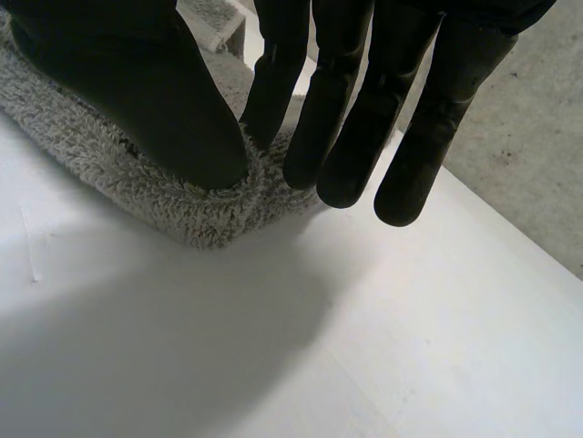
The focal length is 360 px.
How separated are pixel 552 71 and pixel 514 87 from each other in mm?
49

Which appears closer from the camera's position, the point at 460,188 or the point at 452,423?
the point at 452,423

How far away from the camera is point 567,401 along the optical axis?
0.220 meters

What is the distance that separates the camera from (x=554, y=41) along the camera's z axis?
50.8 cm

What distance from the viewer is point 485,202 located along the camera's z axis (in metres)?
0.590

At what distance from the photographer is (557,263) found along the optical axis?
52.7 centimetres

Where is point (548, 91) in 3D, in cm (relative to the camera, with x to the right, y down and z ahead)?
(38.2, -18.2, 52.1)

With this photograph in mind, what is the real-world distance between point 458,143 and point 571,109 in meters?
0.153

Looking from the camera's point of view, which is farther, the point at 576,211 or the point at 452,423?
the point at 576,211

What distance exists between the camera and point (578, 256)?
0.535m

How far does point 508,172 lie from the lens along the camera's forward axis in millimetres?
566

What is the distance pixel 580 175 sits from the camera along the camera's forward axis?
0.517 meters

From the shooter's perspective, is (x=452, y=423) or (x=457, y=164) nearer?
(x=452, y=423)

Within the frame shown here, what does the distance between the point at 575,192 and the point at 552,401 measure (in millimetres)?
436

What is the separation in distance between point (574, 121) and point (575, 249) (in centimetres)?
18.8

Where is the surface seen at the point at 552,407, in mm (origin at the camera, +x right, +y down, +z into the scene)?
(153, 111, 206)

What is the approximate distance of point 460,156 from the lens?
601 mm

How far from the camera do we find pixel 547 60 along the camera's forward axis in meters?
0.515

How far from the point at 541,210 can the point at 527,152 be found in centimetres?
9.1

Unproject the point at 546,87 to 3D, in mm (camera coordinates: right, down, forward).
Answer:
(378, -189, 521)

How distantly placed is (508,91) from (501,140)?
0.073 metres
